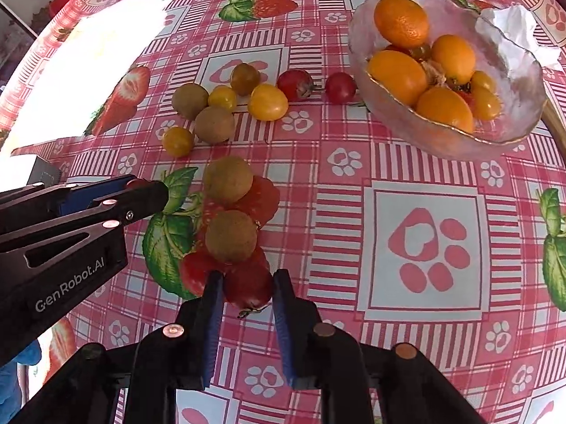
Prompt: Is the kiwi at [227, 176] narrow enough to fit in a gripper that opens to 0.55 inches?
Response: no

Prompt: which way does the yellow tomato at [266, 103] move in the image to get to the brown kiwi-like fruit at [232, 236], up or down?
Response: down

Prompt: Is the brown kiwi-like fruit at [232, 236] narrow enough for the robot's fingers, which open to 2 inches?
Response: yes

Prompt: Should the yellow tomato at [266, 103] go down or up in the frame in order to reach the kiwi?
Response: down

